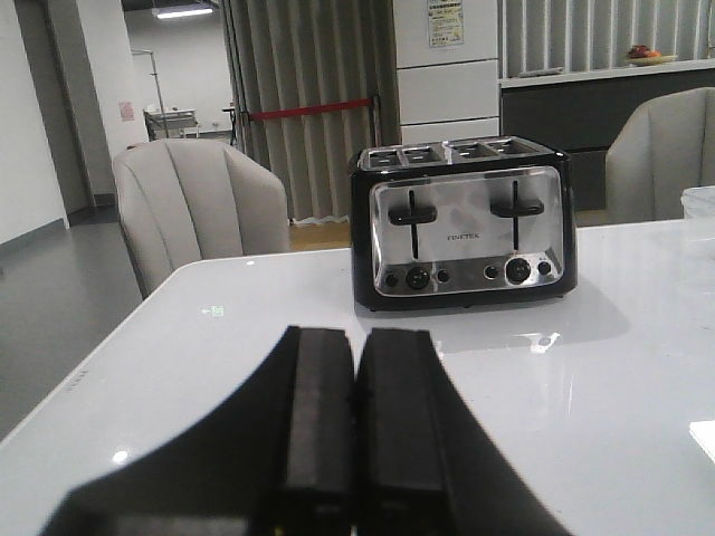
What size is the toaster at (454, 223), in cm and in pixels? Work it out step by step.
Actual size ≈ 24.7 cm
Edges: (351, 231), (572, 214)
Apparent size = sqrt((572 - 351)^2 + (231 - 214)^2) = 222 px
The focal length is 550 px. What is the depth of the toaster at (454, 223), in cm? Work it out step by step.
Depth = focal length * actual size / apparent size = 550 * 24.7 / 222 = 61.2 cm
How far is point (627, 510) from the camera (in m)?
0.34
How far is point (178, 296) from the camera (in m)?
0.79
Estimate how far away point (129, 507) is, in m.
0.06
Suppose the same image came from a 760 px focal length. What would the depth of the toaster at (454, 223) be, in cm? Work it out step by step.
Depth = focal length * actual size / apparent size = 760 * 24.7 / 222 = 84.6 cm
